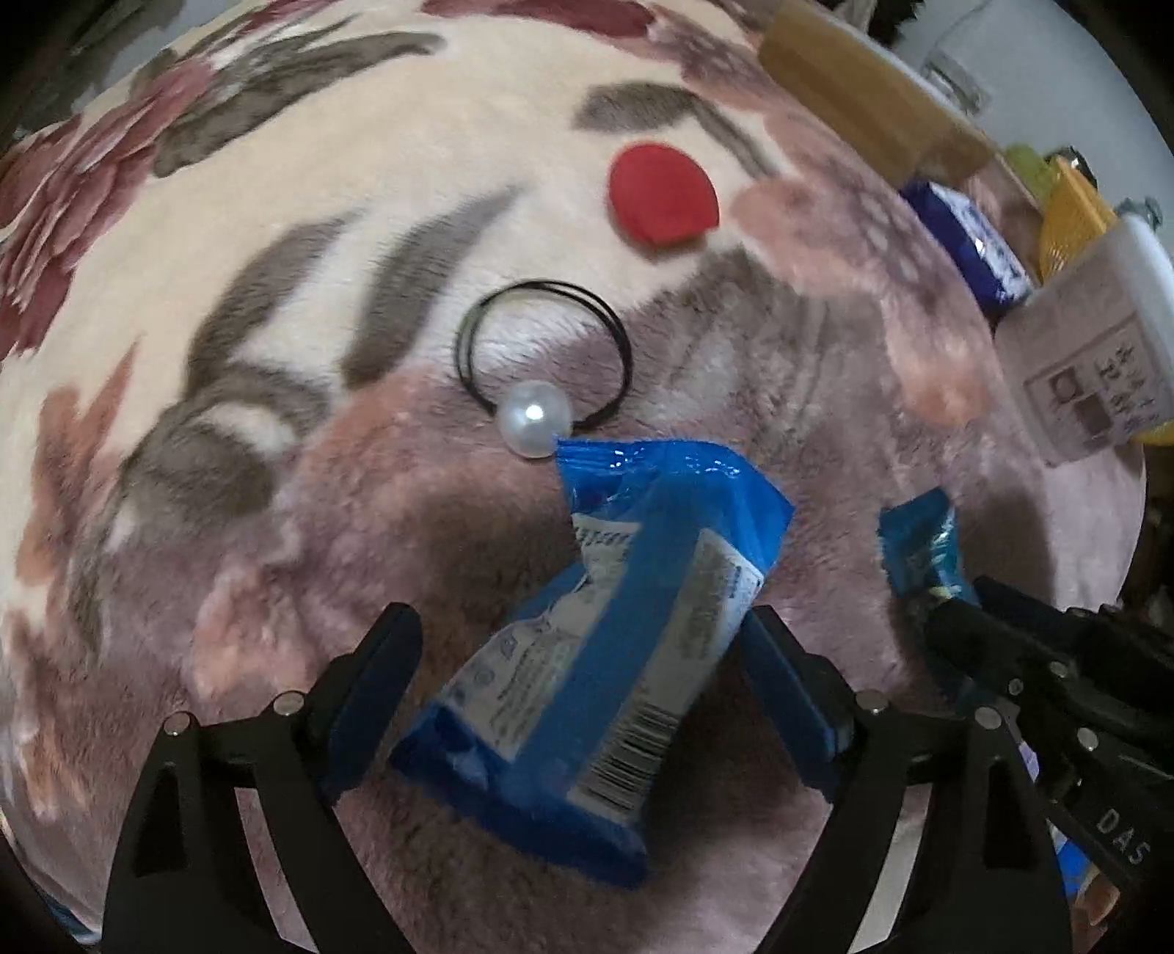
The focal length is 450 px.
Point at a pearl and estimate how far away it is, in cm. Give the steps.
Position in the image: (536, 415)
Edge pixels: (507, 446), (560, 389)
Span in the image = sqrt((560 - 507)^2 + (446 - 389)^2) = 78 px
Actual span ≈ 2.3 cm
Distance from the camera = focal length * actual span / span in the image = 450 * 2.3 / 78 = 13.3 cm
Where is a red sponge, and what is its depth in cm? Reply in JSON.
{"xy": [662, 197], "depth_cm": 13.3}
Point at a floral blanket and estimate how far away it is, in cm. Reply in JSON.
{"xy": [246, 256], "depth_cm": 13.0}
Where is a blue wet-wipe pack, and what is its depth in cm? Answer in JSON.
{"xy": [679, 534], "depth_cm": 10.3}
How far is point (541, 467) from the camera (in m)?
0.141
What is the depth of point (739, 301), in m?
0.151
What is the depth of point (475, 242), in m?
0.144
